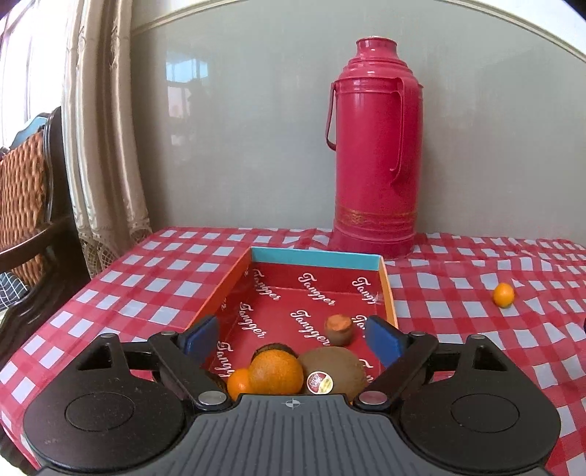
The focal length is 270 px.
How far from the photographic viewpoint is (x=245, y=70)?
0.464 m

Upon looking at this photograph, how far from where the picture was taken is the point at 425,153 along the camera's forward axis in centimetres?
47.3

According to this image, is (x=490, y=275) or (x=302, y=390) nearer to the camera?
(x=302, y=390)

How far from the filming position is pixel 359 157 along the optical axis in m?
0.373

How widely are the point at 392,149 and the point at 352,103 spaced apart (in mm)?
89

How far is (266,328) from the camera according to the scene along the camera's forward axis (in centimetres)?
28.5

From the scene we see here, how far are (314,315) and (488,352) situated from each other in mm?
237

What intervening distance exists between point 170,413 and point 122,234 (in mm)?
645

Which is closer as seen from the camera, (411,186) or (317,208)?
(411,186)

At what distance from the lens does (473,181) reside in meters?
0.470

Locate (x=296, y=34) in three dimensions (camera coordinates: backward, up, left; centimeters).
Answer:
(-41.5, 43.4, -0.7)

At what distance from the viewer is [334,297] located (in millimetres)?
332

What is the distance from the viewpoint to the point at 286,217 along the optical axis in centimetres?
58.3

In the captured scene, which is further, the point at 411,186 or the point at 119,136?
the point at 119,136

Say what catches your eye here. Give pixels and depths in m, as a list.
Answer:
- round sticker [320, 382]: 0.178 m
- smaller orange fruit [239, 383]: 0.185 m
- shallow red cardboard box [386, 282]: 0.262 m
- large round orange [277, 374]: 0.169 m
- handle [401, 128]: 0.305 m
- small orange [504, 295]: 0.273 m

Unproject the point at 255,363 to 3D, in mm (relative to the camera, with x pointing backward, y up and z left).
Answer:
(-176, -76, 25)

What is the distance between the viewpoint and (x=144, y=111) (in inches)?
20.90

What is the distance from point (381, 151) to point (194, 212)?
17.73 inches
